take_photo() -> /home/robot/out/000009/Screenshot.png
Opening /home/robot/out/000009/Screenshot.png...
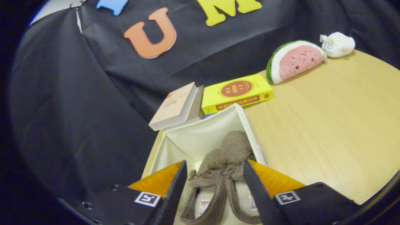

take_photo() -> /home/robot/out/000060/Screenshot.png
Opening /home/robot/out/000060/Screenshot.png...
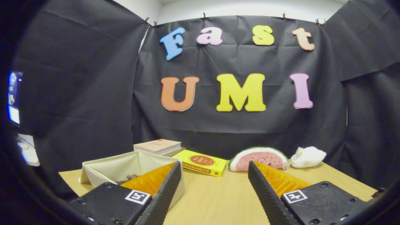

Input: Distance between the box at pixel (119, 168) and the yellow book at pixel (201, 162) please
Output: 41.5 cm
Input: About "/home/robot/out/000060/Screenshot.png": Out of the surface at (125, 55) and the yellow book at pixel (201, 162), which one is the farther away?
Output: the surface at (125, 55)
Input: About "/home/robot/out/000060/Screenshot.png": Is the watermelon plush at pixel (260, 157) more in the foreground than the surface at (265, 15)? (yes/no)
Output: yes
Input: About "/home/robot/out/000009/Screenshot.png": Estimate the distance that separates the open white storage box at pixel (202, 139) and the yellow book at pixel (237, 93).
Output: 28.3 cm
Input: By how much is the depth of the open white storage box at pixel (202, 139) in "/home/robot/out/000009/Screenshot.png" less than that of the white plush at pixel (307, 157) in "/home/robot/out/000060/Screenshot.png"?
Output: 20.4 cm
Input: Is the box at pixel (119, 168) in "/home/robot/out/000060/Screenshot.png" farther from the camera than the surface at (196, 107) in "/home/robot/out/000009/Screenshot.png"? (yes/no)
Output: no
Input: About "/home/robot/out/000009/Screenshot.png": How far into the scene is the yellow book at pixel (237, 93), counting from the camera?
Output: 51.8 cm
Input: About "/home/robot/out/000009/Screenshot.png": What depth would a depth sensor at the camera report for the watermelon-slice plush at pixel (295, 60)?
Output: 42.8 cm
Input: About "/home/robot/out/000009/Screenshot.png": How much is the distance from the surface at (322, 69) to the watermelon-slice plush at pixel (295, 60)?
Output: 16.2 cm
